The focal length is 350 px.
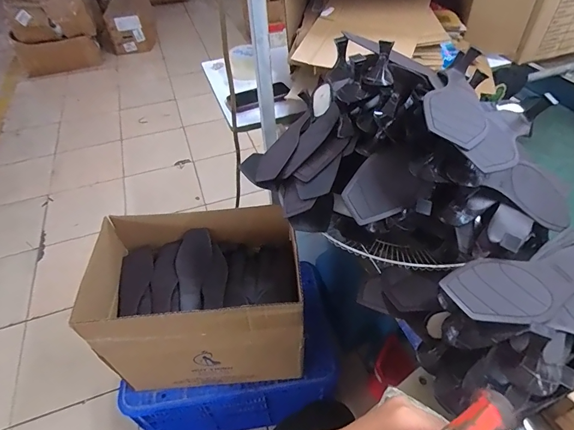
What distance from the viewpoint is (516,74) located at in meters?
0.972

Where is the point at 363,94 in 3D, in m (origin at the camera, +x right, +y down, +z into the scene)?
(0.112, -0.176, 0.520)

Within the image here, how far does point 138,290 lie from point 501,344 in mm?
777

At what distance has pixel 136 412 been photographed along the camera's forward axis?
0.914 meters

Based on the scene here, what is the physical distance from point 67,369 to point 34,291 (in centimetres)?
46.4

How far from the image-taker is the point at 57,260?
63.50 inches

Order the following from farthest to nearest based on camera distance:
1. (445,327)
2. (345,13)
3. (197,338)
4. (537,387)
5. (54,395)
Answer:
(54,395)
(345,13)
(197,338)
(445,327)
(537,387)

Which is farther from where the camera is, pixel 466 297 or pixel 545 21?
pixel 545 21

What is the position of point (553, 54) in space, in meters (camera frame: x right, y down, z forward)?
(0.751, -0.453, 1.000)

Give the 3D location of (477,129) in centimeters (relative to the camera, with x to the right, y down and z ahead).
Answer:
(22.6, -10.2, 42.1)

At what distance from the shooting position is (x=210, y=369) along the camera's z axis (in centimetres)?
85.7

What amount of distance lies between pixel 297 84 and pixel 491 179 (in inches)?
23.12

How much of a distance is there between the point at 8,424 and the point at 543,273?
1.558 meters

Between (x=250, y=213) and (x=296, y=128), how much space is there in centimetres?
31.1

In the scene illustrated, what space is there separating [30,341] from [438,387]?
5.039 feet

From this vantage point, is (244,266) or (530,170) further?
(244,266)

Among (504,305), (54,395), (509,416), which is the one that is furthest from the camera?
(54,395)

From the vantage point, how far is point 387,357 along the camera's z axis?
3.205ft

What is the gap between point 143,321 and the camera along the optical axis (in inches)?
26.52

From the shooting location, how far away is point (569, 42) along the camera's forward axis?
98.9cm

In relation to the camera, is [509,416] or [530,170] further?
[530,170]

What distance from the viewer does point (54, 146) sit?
81.37 inches

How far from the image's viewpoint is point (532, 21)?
3.007 feet
